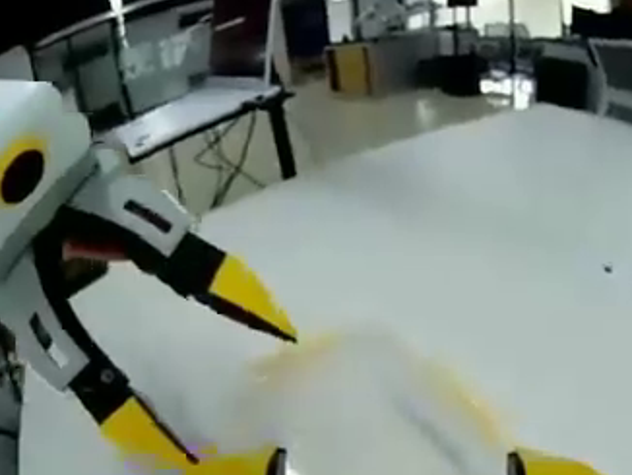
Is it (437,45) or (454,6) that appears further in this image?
(437,45)

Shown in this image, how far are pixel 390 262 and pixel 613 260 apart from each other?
0.784 ft

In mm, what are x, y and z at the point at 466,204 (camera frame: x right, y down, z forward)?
(191, -45, 502)

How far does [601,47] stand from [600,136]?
1.504 meters

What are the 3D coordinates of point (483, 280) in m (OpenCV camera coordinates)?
(0.158, 0.039, 0.364)

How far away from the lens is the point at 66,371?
0.146m

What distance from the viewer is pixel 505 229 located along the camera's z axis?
0.434 m

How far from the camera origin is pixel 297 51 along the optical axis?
204.01 inches

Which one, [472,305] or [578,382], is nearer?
[578,382]

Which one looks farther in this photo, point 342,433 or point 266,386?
point 266,386

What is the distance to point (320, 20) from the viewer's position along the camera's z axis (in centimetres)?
512.5

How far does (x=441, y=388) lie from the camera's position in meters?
0.269

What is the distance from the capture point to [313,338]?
346 mm

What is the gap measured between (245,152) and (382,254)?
0.730 m

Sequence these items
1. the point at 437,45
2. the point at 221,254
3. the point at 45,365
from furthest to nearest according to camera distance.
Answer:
the point at 437,45 > the point at 221,254 > the point at 45,365

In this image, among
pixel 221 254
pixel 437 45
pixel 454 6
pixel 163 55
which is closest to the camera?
pixel 221 254

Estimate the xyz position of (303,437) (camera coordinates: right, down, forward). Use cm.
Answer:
(-1.3, 13.6, 25.9)

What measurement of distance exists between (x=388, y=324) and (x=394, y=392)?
0.242ft

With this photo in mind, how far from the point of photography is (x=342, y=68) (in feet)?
16.156

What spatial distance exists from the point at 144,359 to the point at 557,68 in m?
4.518

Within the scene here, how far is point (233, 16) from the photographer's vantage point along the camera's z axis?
73.1 cm

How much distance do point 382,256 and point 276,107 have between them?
0.536 metres

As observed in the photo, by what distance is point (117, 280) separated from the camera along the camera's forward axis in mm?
522
